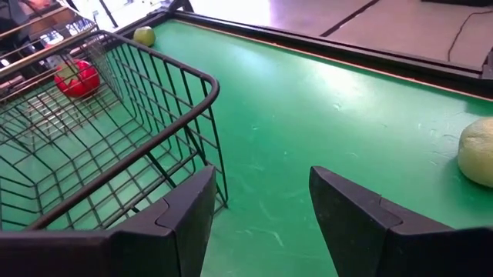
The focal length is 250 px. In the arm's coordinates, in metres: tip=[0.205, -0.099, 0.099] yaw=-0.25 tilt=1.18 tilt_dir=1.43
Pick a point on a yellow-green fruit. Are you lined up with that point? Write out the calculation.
Yellow-green fruit: at (474, 157)
Where the gripper would land, going straight down: (298, 269)
Gap right in the image ~ 0.141 m
Gap up in the image ~ 0.057 m
Image right, in the arm's axes = (cos(yaw), sin(yaw)) = (cos(-0.25), sin(-0.25)) = (0.969, -0.247)
Image up, in the arm's axes = (-sin(yaw), cos(yaw)) = (0.247, 0.969)
Move = gap right * image right + gap up * image up = 0.141 * (0.969, -0.247) + 0.057 * (0.247, 0.969) = (0.151, 0.020) m
New position = tip + move = (0.205, -0.099) + (0.151, 0.020) = (0.356, -0.079) m
Length of the move = sqrt(0.151**2 + 0.020**2) = 0.152 m
Lined up (within 0.02 m)? 0.152 >= 0.02, so no
